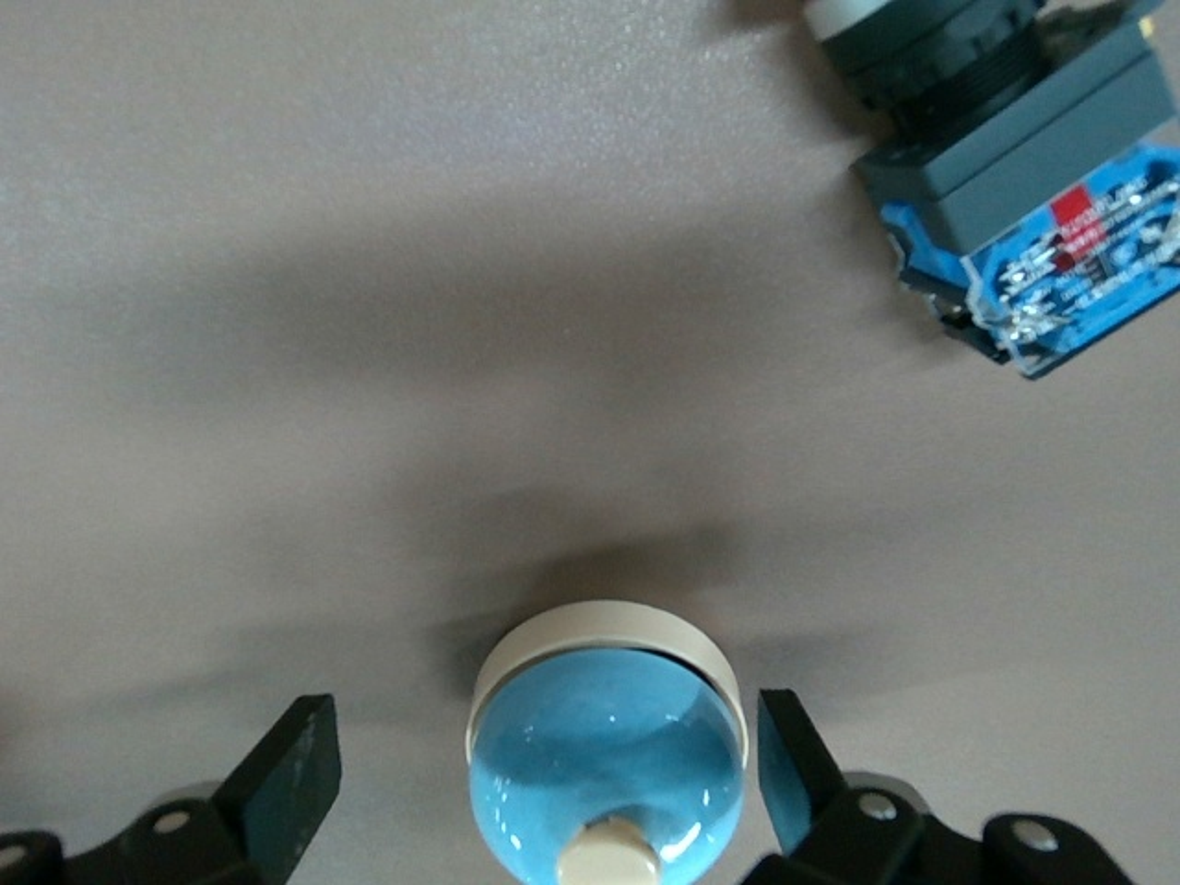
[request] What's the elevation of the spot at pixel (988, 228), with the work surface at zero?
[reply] Its height is 3 cm.
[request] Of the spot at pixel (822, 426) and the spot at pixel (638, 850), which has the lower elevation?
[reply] The spot at pixel (822, 426) is lower.
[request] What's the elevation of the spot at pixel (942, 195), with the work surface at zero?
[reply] It's 3 cm up.
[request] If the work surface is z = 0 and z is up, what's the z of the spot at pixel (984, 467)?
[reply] Its height is 0 cm.
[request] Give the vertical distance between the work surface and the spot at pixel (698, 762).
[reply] Its height is 3 cm.
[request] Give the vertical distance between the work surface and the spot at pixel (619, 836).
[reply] Its height is 4 cm.
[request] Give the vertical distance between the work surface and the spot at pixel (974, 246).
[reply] Its height is 3 cm.
